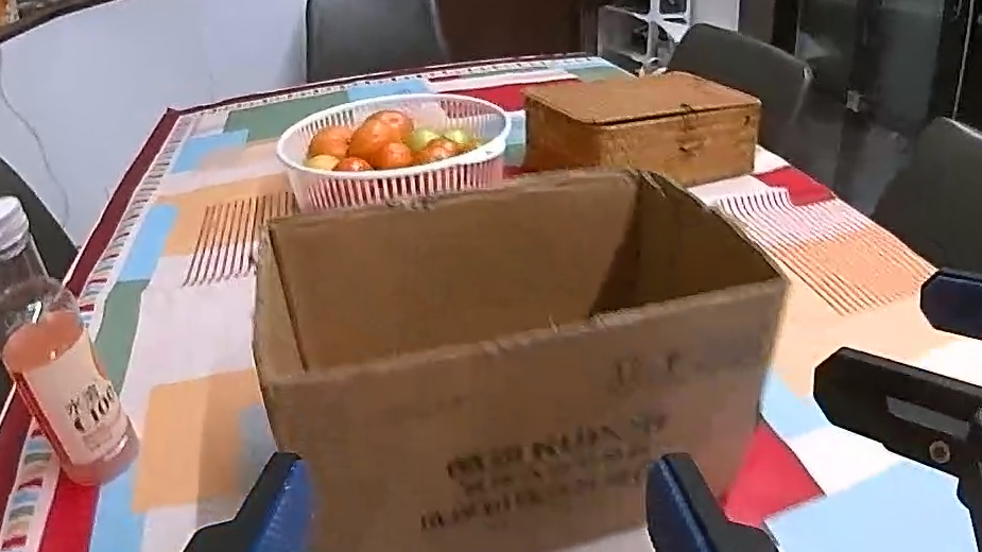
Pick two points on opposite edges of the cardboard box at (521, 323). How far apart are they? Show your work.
Physical span ≈ 20.4 cm
Opposite edges: (496, 188), (564, 548)
Span in the image = √((564 - 496)² + (548 - 188)²) = 366 px
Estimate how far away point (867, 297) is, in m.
0.52
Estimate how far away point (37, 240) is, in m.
0.83
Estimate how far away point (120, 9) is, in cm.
166.5
